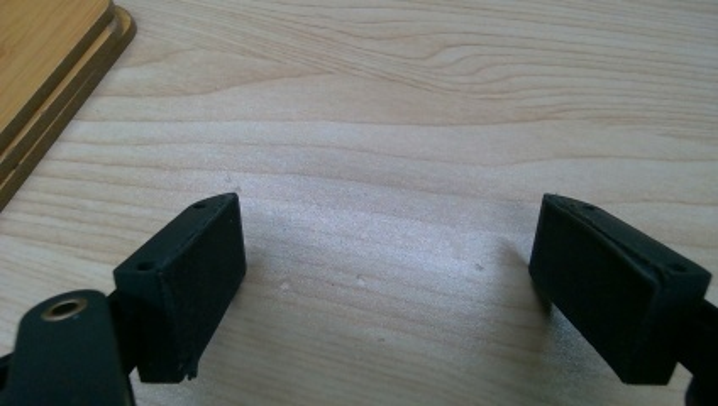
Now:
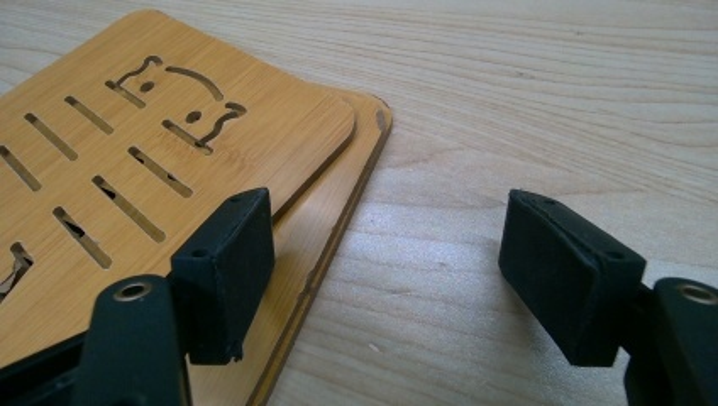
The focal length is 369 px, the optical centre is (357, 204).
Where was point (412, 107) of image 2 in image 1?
[158, 17]
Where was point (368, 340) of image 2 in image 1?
[72, 203]
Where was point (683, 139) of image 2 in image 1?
[374, 34]
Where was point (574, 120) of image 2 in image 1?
[295, 23]
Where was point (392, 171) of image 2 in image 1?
[126, 70]
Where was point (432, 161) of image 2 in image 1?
[165, 60]
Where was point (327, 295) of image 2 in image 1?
[42, 172]
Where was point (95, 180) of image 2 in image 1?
out of view
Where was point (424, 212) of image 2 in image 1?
[147, 100]
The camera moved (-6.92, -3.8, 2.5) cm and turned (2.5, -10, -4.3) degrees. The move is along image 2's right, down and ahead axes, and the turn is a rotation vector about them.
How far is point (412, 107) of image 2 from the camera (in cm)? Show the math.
Same point in image 1: (158, 17)
Lens distortion: small
With the camera's turn undone = (158, 17) rotated by (-2.5, 10, 4.3) degrees = (250, 38)
Parallax in x = 250 - 412 = -162 px
Pixels from centre = 250 - 357 = -107 px
Depth = (focal length · move right - pixels from centre · move ahead) / parallax = (369 · (-6.92) - (-107) · 2.5) / (-162) = (-2553.48 - (-267.5)) / (-162) = -2285.98 / (-162) = 14.1 cm
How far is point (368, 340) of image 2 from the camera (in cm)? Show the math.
Same point in image 1: (72, 203)
Lens distortion: small
With the camera's turn undone = (72, 203) rotated by (-2.5, 10, 4.3) degrees = (164, 202)
Parallax in x = 164 - 368 = -204 px
Pixels from centre = 164 - 357 = -193 px
Depth = (focal length · move right - pixels from centre · move ahead) / parallax = (369 · (-6.92) - (-193) · 2.5) / (-204) = (-2553.48 - (-482.5)) / (-204) = -2070.98 / (-204) = 10.2 cm
